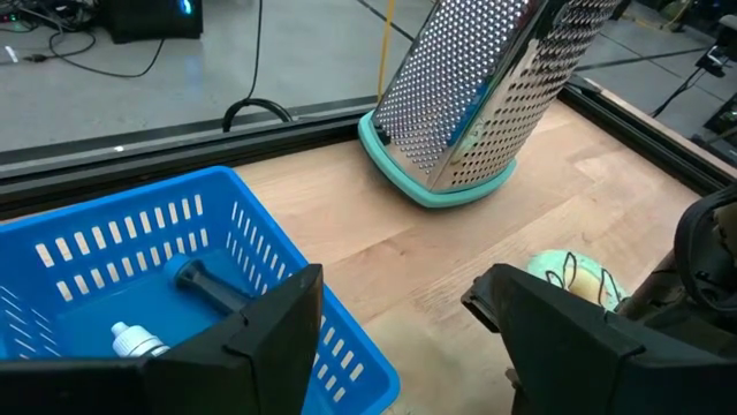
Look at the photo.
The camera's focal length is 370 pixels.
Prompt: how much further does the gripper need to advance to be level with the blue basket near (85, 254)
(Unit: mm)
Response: 68

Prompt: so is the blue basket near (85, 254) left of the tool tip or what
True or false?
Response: True

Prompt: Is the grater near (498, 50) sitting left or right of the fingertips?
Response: right

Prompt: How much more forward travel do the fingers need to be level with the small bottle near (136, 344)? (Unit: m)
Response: 0.044

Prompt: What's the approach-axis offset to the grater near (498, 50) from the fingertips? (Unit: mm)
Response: 149

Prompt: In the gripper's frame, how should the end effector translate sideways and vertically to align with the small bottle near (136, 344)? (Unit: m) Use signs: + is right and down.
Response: (-0.120, 0.061)

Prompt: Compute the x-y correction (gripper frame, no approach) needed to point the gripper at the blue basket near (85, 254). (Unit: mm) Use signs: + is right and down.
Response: (-152, 27)

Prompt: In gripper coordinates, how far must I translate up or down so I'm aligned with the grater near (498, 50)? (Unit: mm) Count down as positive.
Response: -70

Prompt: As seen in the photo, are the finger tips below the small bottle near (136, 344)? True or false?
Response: False

